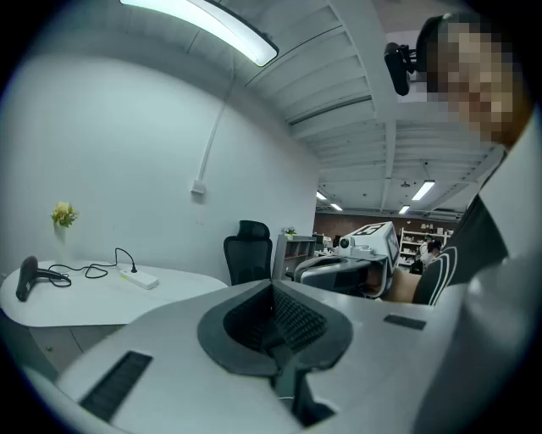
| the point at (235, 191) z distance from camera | 1.12 m |
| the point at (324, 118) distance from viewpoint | 1.29 m |
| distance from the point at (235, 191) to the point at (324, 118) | 1.41 m |
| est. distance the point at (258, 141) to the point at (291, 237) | 1.19 m |
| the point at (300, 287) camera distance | 0.10 m |
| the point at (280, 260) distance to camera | 1.52 m |
